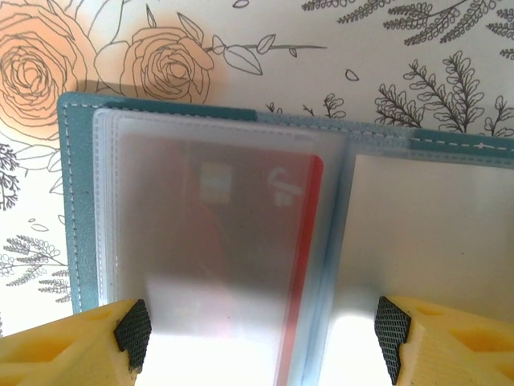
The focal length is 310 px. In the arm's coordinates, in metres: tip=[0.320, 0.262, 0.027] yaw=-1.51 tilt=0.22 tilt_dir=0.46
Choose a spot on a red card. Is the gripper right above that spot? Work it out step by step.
Red card: at (241, 241)
Going straight down, the gripper lands at: (263, 312)
Error right in the picture ≈ -0.006 m
Error up in the picture ≈ 0.022 m
Picture right, in the arm's axes = (cos(yaw), sin(yaw)) = (cos(-1.51), sin(-1.51)) = (0.061, -0.998)
Picture up, in the arm's axes = (-sin(yaw), cos(yaw)) = (0.998, 0.061)
Move = error right · picture right + error up · picture up = -0.006 · (0.061, -0.998) + 0.022 · (0.998, 0.061) = (0.022, 0.007) m
Goal = tip + move = (0.320, 0.262) + (0.022, 0.007) = (0.342, 0.269) m
Length of the move = √(0.022² + 0.007²) = 0.023 m
Lined up (within 0.02 m)? 0.023 ≥ 0.02, so no
